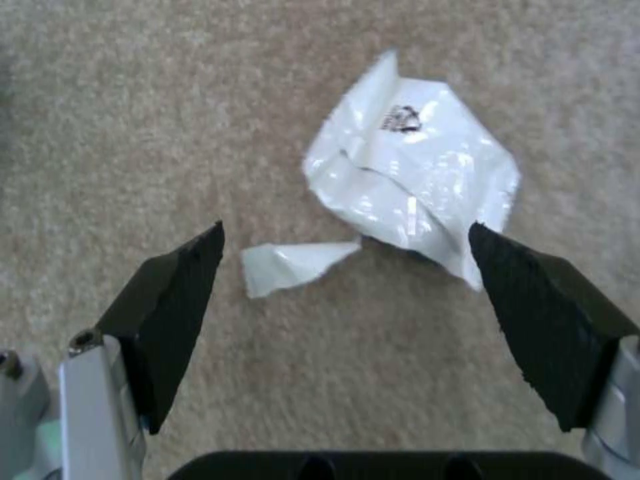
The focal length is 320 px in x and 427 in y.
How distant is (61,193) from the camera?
142 mm

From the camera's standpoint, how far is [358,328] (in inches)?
5.09

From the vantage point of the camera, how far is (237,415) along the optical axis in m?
0.124

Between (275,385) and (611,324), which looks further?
(275,385)

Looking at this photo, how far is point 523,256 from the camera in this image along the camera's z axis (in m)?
0.096

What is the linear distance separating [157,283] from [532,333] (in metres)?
0.106

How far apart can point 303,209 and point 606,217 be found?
4.75 inches

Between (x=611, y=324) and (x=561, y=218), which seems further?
(x=561, y=218)

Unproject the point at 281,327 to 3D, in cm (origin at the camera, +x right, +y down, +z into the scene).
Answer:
(-1.6, 2.7, 13.0)

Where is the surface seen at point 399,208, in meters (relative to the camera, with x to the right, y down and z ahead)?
(0.030, -0.008, 0.126)

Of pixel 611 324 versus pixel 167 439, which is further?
pixel 167 439

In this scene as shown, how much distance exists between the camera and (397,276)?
13.3cm

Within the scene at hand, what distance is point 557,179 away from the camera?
132 millimetres

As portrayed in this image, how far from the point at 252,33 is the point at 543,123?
5.19 inches

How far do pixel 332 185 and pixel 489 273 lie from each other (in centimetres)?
6.3

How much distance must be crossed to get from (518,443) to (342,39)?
5.64 inches

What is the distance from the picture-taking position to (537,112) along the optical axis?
13.8cm

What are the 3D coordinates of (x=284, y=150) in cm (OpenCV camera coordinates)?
(-1.7, -2.9, 14.4)

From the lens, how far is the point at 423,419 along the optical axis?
12.1cm

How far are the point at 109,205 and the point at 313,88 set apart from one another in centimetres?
9.8

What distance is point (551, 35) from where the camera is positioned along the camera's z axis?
0.467ft
